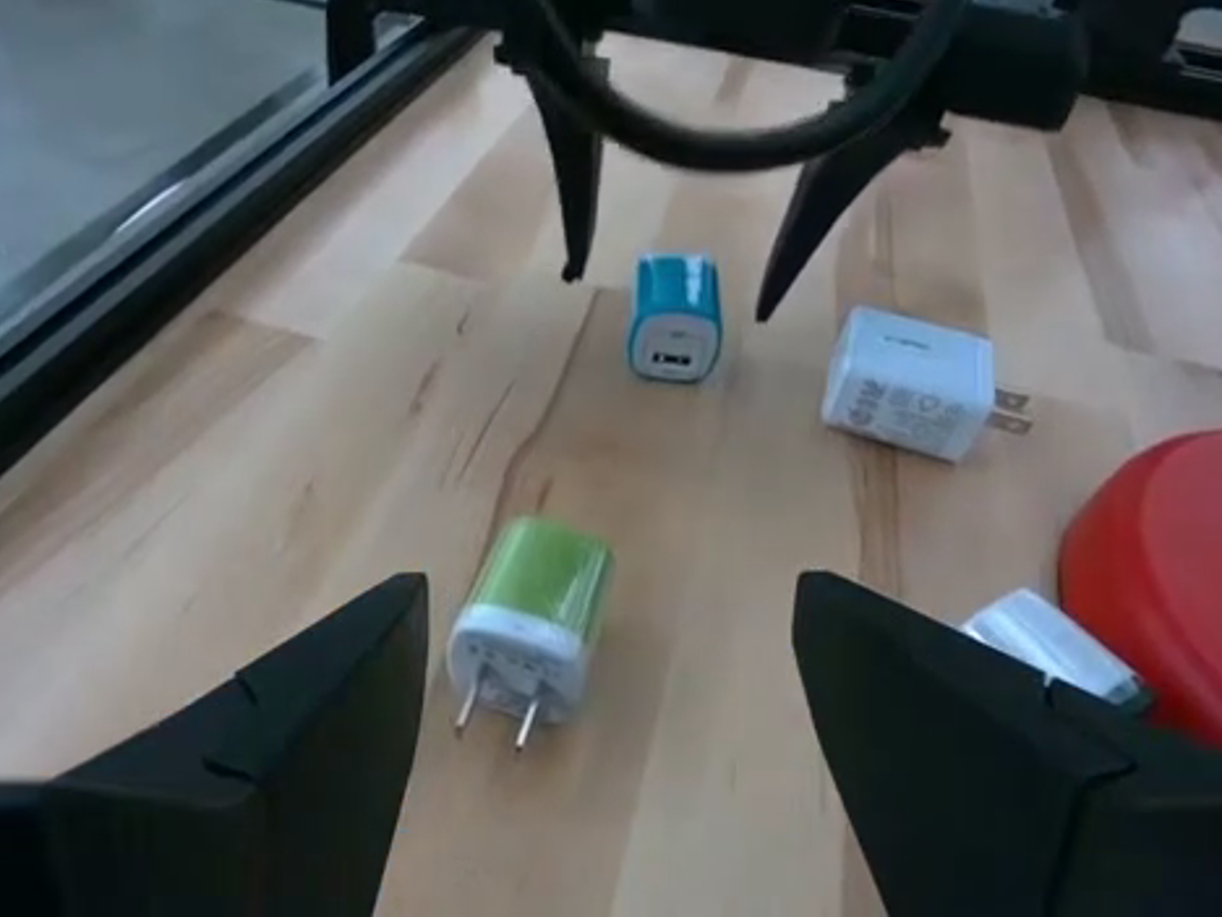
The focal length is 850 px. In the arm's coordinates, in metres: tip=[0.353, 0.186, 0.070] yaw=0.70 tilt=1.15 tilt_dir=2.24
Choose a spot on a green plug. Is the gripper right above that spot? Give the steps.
Green plug: at (536, 612)
Where the gripper would land: (564, 853)
Offset right in the image ≈ -0.008 m
Offset up in the image ≈ 0.037 m
Image right, in the arm's axes = (cos(yaw), sin(yaw)) = (cos(0.70), sin(0.70)) = (0.765, 0.644)
Image up, in the arm's axes = (-sin(yaw), cos(yaw)) = (-0.644, 0.765)
Move = offset right · image right + offset up · image up = -0.008 · (0.765, 0.644) + 0.037 · (-0.644, 0.765) = (-0.030, 0.023) m
Goal = tip + move = (0.353, 0.186) + (-0.030, 0.023) = (0.323, 0.209) m
Length of the move = √((-0.030)² + 0.023²) = 0.038 m
Lined up (within 0.02 m)? 0.038 ≥ 0.02, so no
